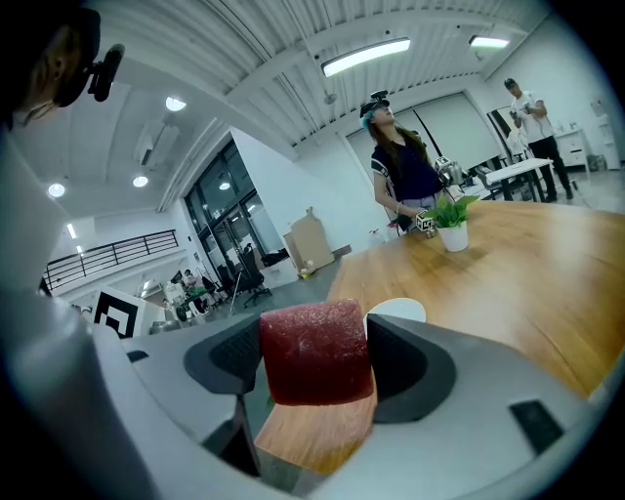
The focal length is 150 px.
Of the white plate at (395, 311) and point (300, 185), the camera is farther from point (300, 185).
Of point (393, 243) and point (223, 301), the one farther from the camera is point (223, 301).
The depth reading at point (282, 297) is 2.61 m.
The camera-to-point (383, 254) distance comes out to 0.75 m.
